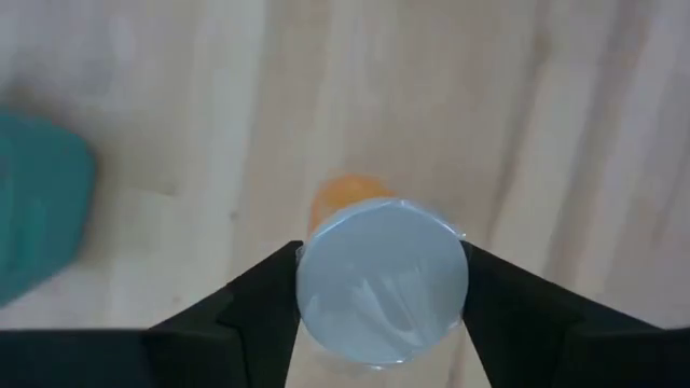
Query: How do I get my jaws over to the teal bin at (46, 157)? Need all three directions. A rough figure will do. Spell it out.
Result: two hundred millimetres left, then four millimetres up, then one hundred sixteen millimetres forward
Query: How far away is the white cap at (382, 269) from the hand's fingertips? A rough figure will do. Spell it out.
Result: sixteen millimetres
